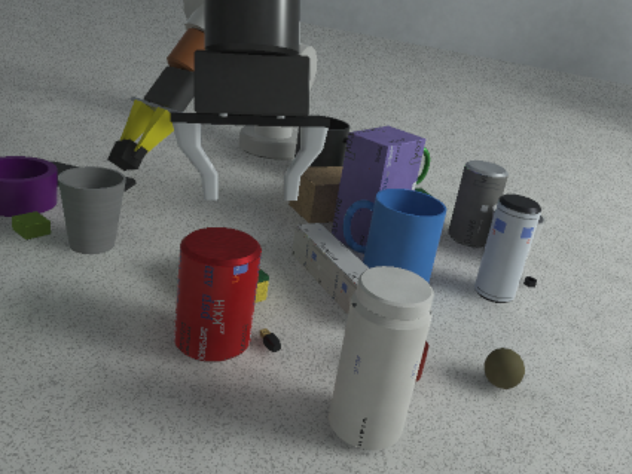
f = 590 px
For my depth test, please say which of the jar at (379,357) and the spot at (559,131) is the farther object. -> The spot at (559,131), it's more distant.
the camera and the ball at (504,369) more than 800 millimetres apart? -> No.
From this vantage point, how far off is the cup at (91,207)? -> Its depth is about 683 millimetres.
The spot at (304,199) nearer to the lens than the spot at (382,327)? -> No.
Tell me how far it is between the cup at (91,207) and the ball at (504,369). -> Approximately 480 millimetres.
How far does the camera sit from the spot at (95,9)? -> About 2627 millimetres from the camera.
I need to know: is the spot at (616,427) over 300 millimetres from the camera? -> Yes.
